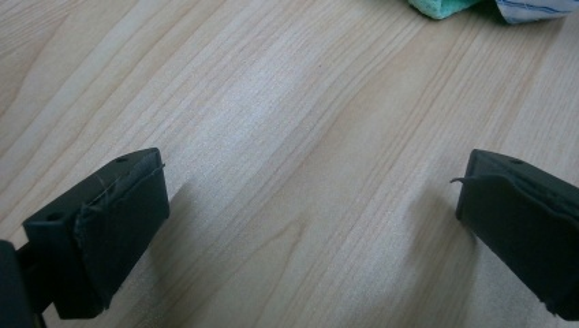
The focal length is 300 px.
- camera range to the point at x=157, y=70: 4.6 in
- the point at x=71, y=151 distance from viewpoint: 4.1 in
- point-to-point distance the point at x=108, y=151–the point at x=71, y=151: 0.5 in
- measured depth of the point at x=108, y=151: 4.1 in
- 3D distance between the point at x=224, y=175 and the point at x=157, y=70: 2.1 in
